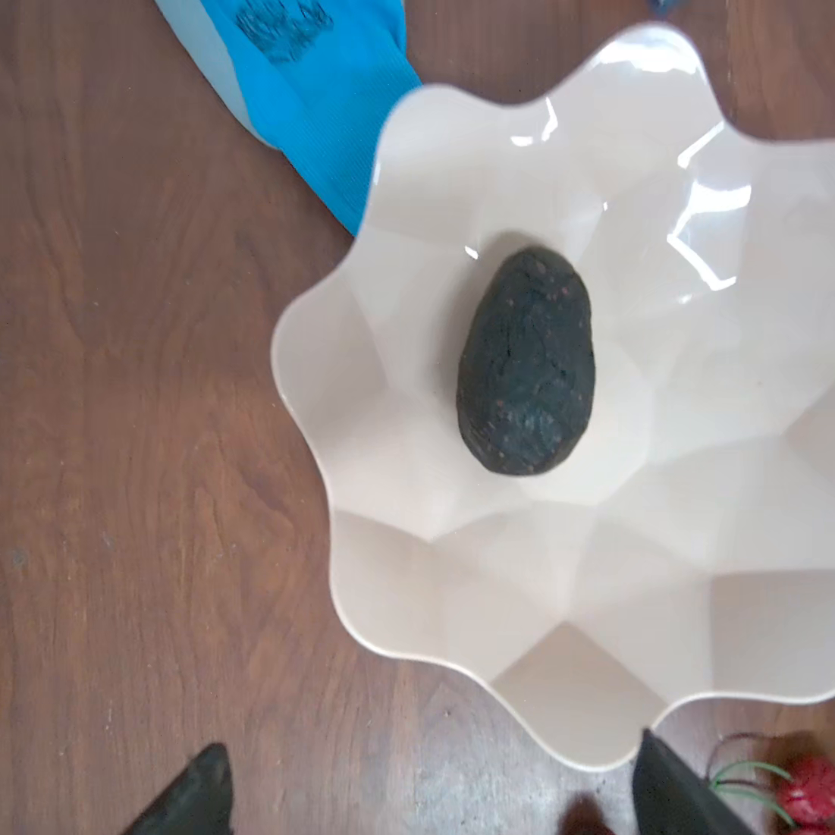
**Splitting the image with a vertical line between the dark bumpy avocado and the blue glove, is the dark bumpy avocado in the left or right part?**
Right.

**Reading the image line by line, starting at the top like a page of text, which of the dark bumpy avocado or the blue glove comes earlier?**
The blue glove.

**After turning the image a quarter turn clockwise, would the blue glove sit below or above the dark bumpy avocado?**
Above.

